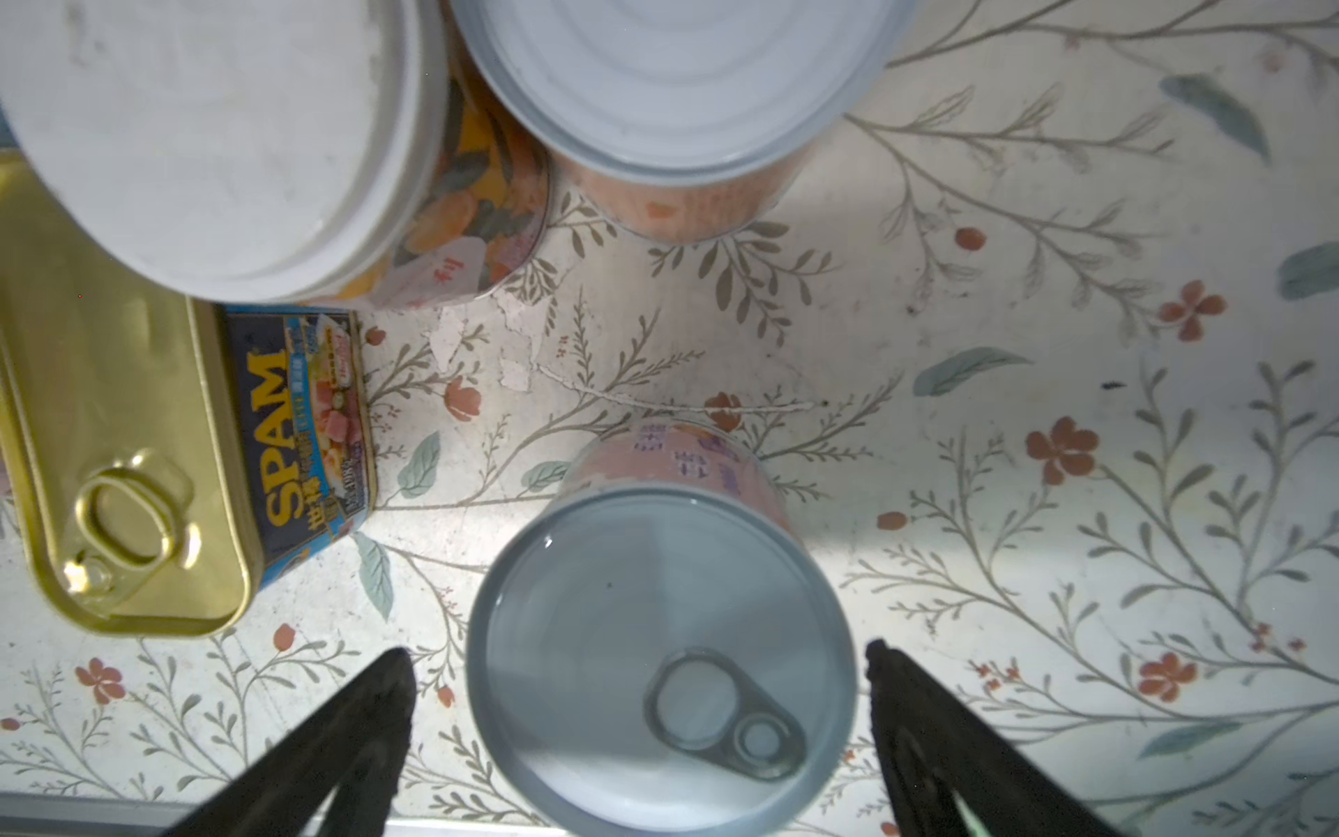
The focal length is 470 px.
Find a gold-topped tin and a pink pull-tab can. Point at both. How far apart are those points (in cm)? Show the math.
Gold-topped tin: at (123, 448), depth ~ 10.6 cm
Pink pull-tab can: at (653, 653), depth ~ 7.9 cm
Offset across the image ~ 12.3 cm
Depth offset = 10.6 - 7.9 = 2.7 cm
Total distance = sqrt(offset across the image**2 + depth offset**2) = sqrt(12.3**2 + 2.7**2) = 12.6 cm
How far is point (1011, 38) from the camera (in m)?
0.12
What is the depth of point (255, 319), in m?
0.11
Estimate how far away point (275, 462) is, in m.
0.12
